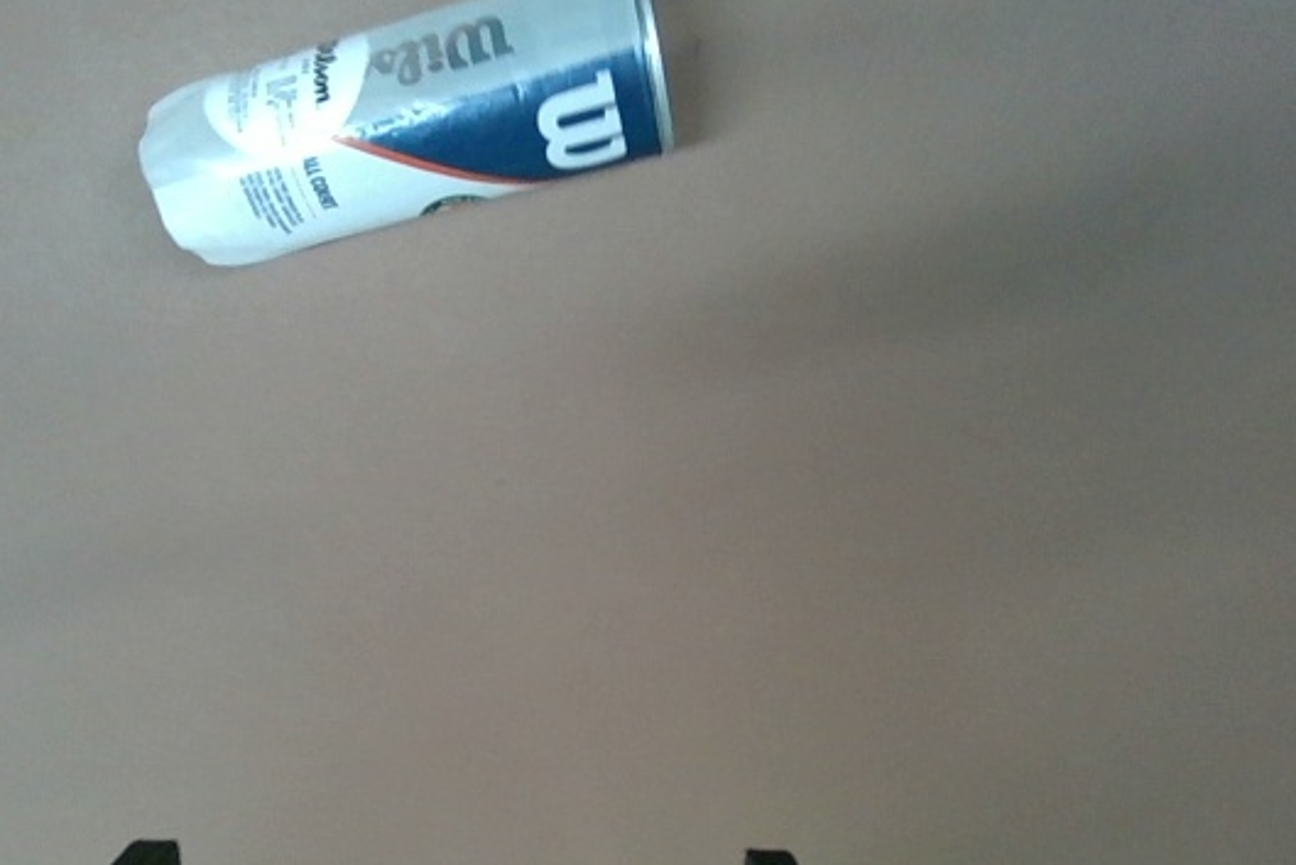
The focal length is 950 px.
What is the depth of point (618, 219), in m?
0.429
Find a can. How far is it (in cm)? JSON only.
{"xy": [520, 86], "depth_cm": 35.2}
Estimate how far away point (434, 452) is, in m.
0.487
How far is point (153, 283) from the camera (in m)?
0.461
